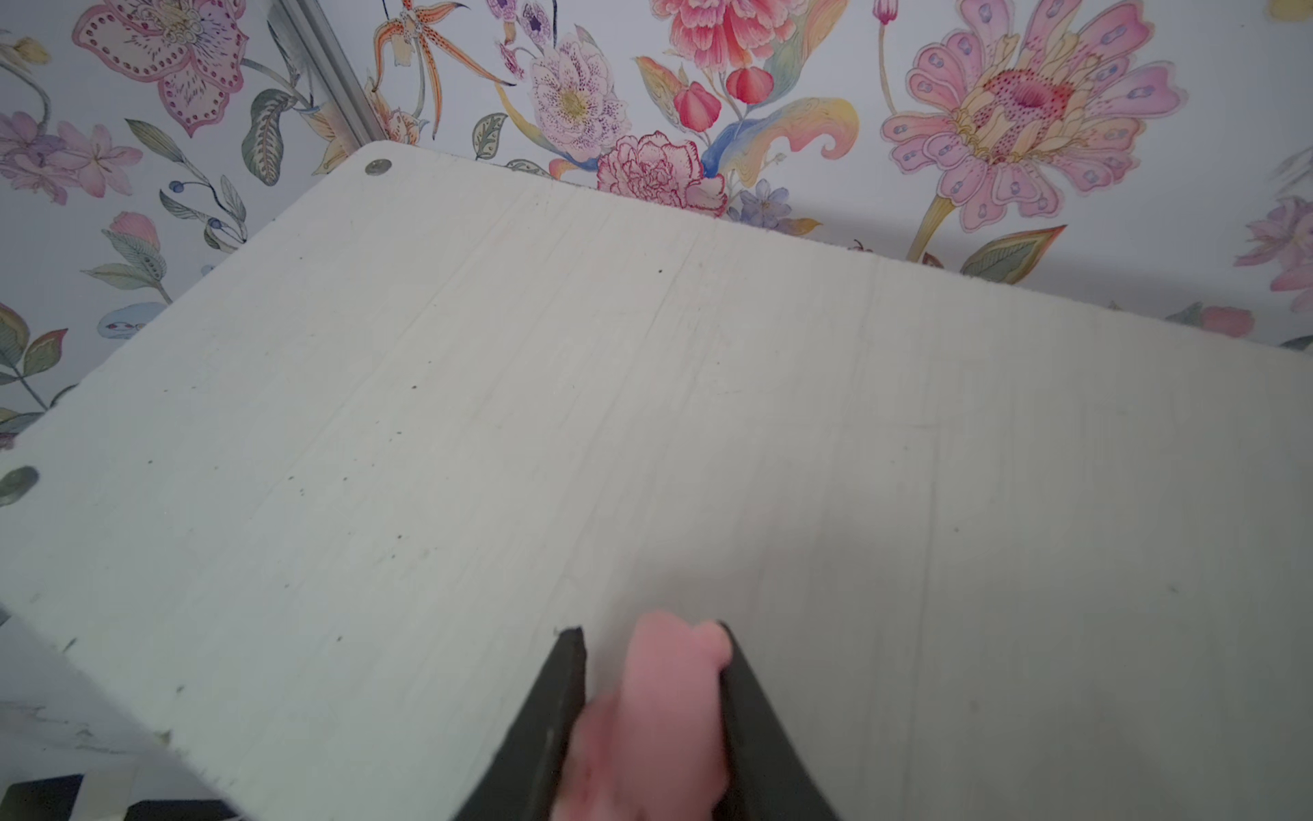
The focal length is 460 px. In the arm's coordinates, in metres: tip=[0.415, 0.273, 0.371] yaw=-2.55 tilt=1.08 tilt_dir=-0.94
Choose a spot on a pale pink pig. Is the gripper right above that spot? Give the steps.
Pale pink pig: pixel (660, 696)
Spot straight below the gripper: (637, 656)
Error right in the image ≈ 0.005 m
Error up in the image ≈ -0.008 m
Image right, in the arm's axes = (cos(yaw), sin(yaw)) = (cos(-2.55), sin(-2.55)) = (-0.830, -0.558)
Image up, in the arm's axes = (-sin(yaw), cos(yaw)) = (0.558, -0.830)
Move = error right · image right + error up · image up = 0.005 · (-0.830, -0.558) + (-0.008) · (0.558, -0.830) = (-0.009, 0.004) m
Goal = tip + move = (0.415, 0.273) + (-0.009, 0.004) = (0.406, 0.277) m
Length of the move = √((-0.009)² + 0.004²) = 0.010 m
Lined up (within 0.02 m)? 0.010 < 0.02, so yes
